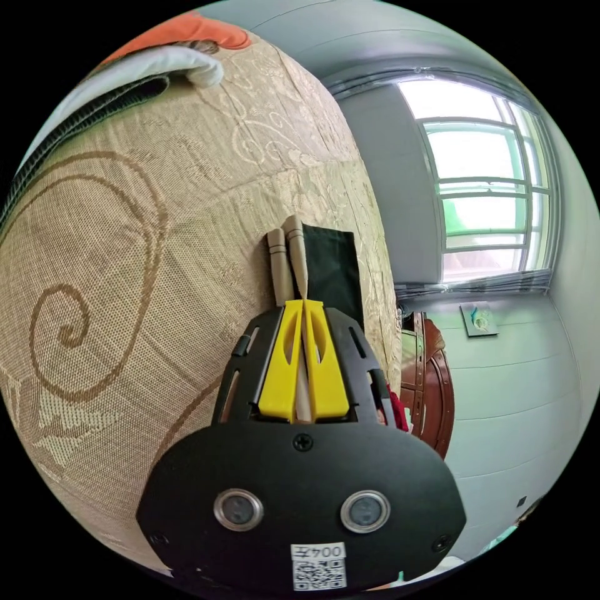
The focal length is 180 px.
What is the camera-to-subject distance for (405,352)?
73.65 inches

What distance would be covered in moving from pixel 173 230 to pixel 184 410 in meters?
0.151

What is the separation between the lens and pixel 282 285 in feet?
0.668

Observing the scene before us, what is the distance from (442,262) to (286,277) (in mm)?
2775

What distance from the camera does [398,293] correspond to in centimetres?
236.3

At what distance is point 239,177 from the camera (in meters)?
0.167

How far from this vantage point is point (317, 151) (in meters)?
0.350

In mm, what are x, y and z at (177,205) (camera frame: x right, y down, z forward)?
(-105, -85, 112)

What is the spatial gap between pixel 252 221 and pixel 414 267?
2.608m

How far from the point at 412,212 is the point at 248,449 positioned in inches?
97.72

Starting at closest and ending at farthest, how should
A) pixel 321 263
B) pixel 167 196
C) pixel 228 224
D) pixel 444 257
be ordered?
pixel 167 196 → pixel 228 224 → pixel 321 263 → pixel 444 257

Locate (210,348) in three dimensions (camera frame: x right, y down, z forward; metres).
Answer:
(-0.083, 0.038, 0.145)

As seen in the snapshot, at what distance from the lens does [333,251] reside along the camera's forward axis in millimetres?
359

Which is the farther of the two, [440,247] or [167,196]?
[440,247]

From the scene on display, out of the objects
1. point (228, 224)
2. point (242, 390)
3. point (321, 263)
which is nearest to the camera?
point (242, 390)

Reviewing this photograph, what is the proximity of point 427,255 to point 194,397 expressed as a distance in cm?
273.6

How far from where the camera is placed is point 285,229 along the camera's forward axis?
0.682 feet

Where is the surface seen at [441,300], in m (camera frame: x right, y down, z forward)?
(2.158, -0.087, 2.220)

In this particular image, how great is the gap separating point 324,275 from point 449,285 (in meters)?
2.811

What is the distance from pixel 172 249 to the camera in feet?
0.371

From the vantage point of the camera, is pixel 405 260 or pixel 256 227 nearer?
pixel 256 227

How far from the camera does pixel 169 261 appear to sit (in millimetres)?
112

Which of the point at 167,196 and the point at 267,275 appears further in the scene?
the point at 267,275
